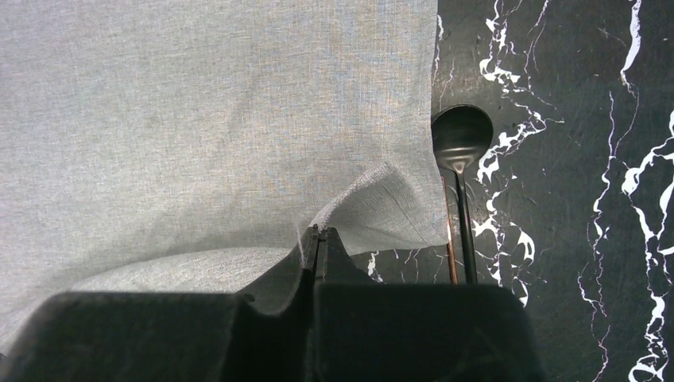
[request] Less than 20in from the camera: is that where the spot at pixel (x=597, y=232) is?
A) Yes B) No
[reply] A
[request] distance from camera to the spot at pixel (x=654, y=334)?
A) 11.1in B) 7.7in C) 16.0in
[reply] A
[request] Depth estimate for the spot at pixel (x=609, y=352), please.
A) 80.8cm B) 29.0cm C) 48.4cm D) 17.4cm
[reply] B
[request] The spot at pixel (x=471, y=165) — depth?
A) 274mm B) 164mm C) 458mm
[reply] A
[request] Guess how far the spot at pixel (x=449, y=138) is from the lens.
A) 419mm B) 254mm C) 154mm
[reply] B
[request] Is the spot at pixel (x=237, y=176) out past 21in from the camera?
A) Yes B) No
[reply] B
